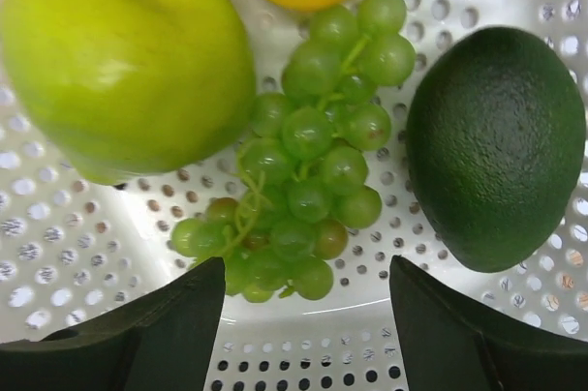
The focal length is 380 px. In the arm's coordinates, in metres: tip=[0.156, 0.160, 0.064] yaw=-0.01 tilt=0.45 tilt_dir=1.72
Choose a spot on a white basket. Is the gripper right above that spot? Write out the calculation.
White basket: pixel (308, 373)
Where the gripper would land: (308, 256)
Gap right in the picture ≈ -0.001 m
Gap up in the picture ≈ -0.075 m
Picture right, in the arm's axes = (cos(yaw), sin(yaw)) = (cos(-0.01), sin(-0.01)) = (1.000, -0.010)
Picture up, in the arm's axes = (-sin(yaw), cos(yaw)) = (0.010, 1.000)
Move = gap right × picture right + gap up × picture up = -0.001 × (1.000, -0.010) + (-0.075) × (0.010, 1.000) = (-0.002, -0.075) m
Target = tip + move = (0.156, 0.160) + (-0.002, -0.075) = (0.154, 0.085) m
Length of the move = √((-0.002)² + (-0.075)²) = 0.075 m
Lined up (within 0.02 m)? 0.075 ≥ 0.02, so no
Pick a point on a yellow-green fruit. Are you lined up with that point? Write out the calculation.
Yellow-green fruit: pixel (132, 73)
Where the gripper would land: (308, 256)
Gap right in the picture ≈ -0.044 m
Gap up in the picture ≈ 0.073 m
Picture right, in the arm's axes = (cos(yaw), sin(yaw)) = (cos(-0.01), sin(-0.01)) = (1.000, -0.010)
Picture up, in the arm's axes = (-sin(yaw), cos(yaw)) = (0.010, 1.000)
Move = gap right × picture right + gap up × picture up = -0.044 × (1.000, -0.010) + 0.073 × (0.010, 1.000) = (-0.043, 0.073) m
Target = tip + move = (0.156, 0.160) + (-0.043, 0.073) = (0.113, 0.233) m
Length of the move = √((-0.043)² + 0.073²) = 0.085 m
Lined up (within 0.02 m)? 0.085 ≥ 0.02, so no
